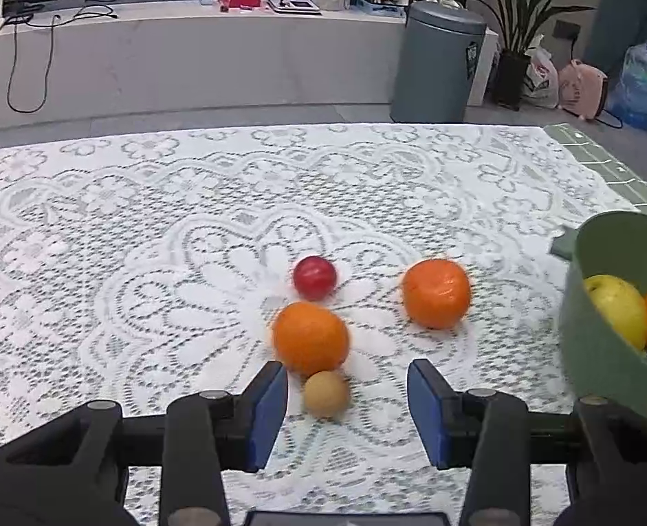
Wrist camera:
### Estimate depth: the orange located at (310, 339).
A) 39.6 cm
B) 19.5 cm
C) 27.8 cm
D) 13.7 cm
C

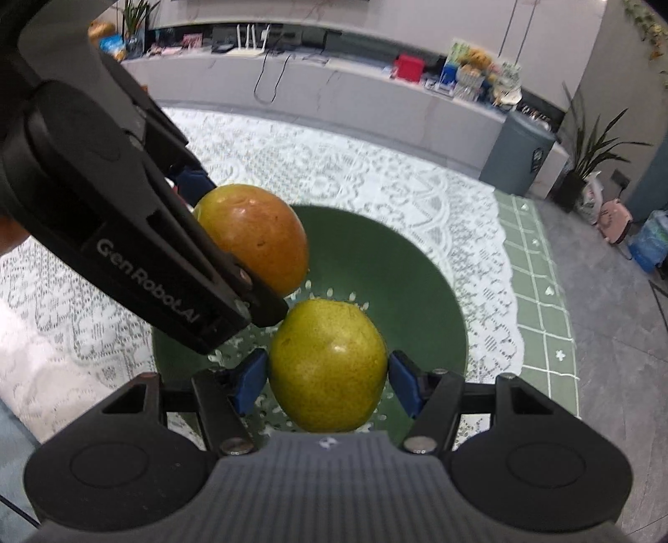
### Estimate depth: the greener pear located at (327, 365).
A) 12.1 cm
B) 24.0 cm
A

